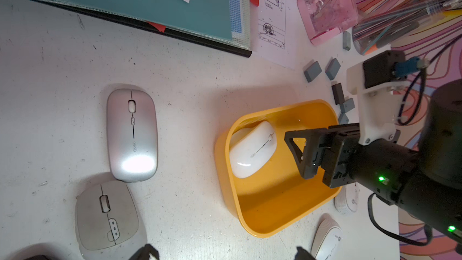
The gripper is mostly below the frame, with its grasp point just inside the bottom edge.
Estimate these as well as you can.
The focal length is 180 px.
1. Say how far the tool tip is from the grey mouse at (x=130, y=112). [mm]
198
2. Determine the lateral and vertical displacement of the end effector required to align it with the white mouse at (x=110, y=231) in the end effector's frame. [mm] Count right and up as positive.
-121, -71
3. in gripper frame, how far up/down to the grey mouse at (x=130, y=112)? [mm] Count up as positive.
31
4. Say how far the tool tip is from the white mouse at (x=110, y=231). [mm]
162
